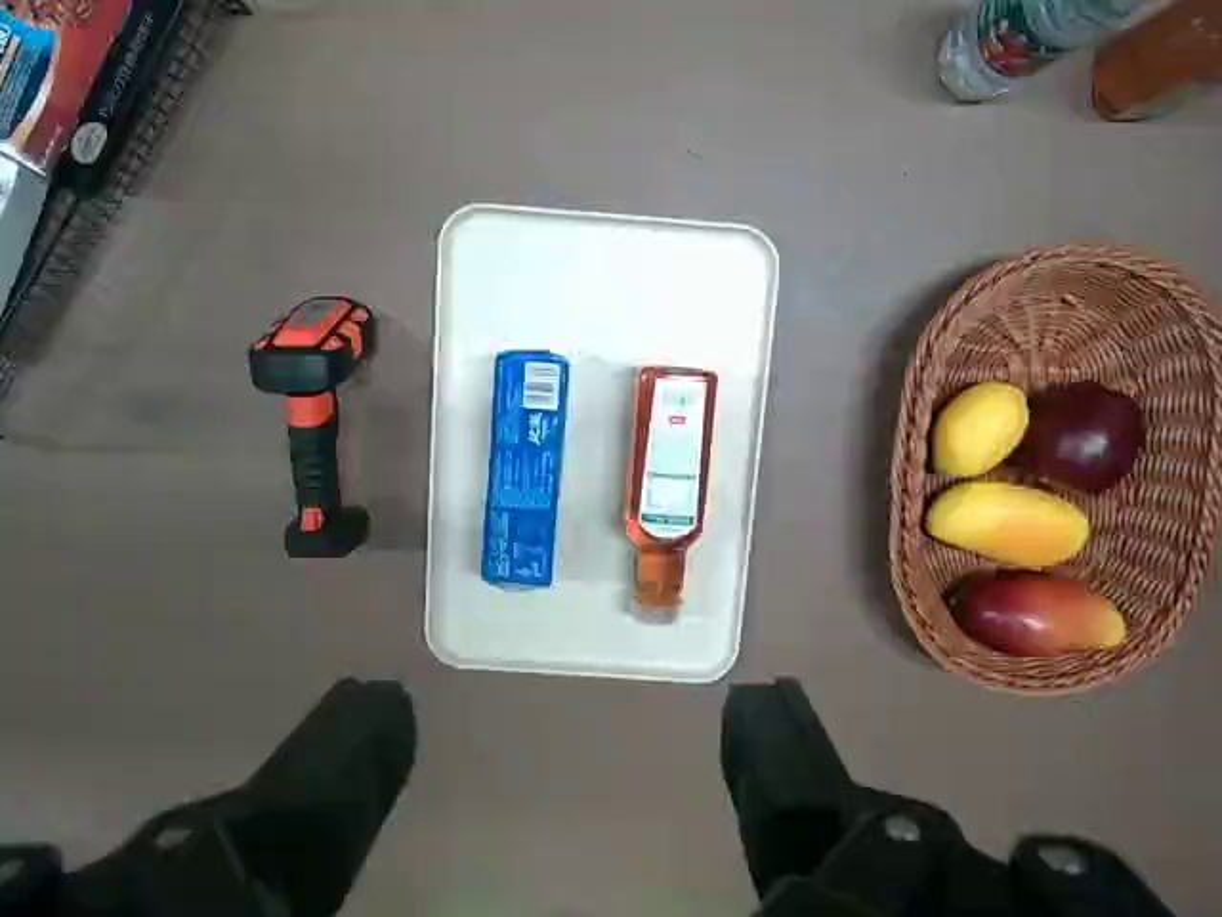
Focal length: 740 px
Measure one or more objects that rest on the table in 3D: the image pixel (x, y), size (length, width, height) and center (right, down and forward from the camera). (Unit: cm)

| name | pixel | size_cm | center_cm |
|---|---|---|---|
| orange black power drill | [308, 352] | [18.5, 6.5, 9.3] | [-21.4, -2.6, 55.0] |

